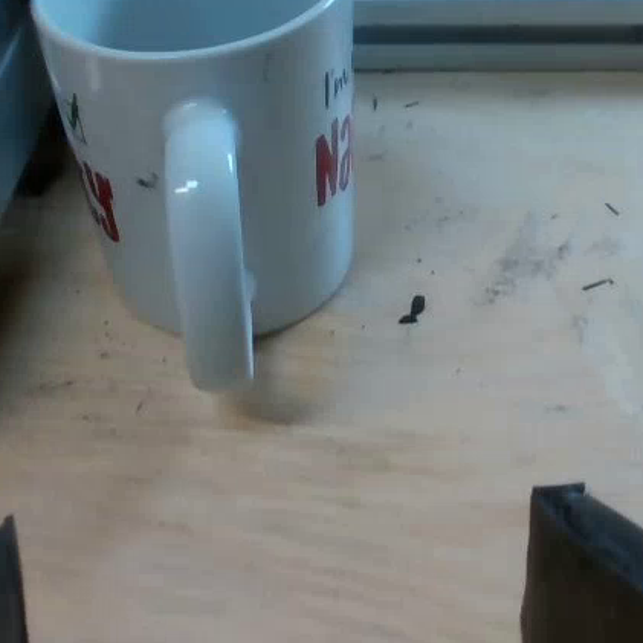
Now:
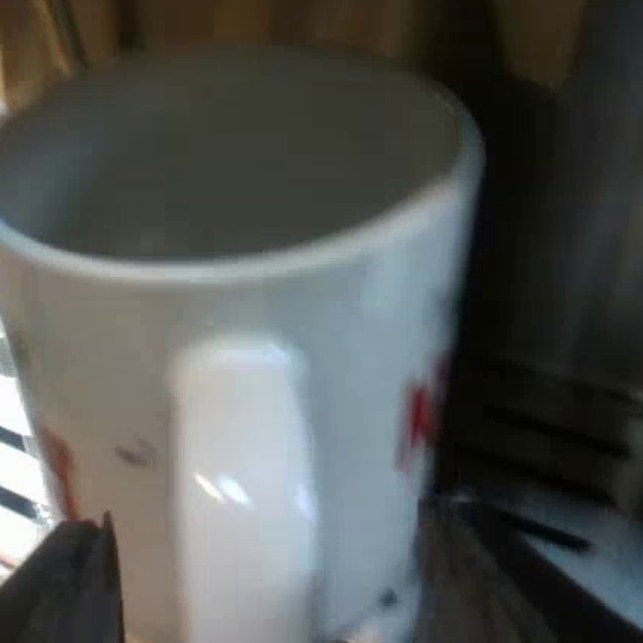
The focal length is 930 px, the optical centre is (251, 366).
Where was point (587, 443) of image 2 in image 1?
out of view
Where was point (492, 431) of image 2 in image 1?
out of view
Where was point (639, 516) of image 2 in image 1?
out of view
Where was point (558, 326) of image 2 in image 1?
out of view
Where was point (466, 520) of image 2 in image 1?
on the gripper
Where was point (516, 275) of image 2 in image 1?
out of view
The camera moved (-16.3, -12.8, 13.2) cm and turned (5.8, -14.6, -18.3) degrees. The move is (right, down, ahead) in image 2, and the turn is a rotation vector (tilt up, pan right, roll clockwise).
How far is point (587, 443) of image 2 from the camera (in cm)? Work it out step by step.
Same point in image 1: out of view, so can't triangulate
Depth by eye: about 22.6 cm
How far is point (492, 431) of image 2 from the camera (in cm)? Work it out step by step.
Same point in image 1: out of view, so can't triangulate
Depth by eye: about 23.1 cm
